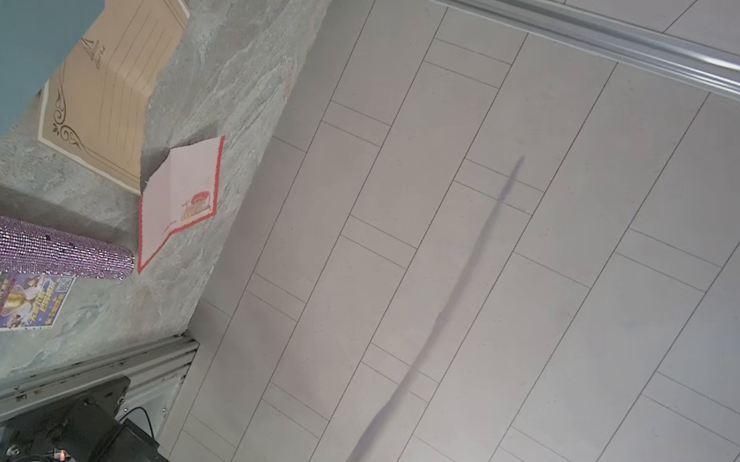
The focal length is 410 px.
What distance separates point [691, 279] from the camera? Answer in a sentence. The estimated depth of point [691, 279] from the camera is 68.2 cm.
Less than 60 cm from the camera: is that where point [12, 272] is? True or false? True
How far does the camera sit from point [587, 37]? Answer in a sentence. The camera depth at point [587, 37] is 69.2 cm.
what is distance of point [538, 2] to the camera
Answer in a sentence. Relative to the camera, point [538, 2] sits at a depth of 68.8 cm.
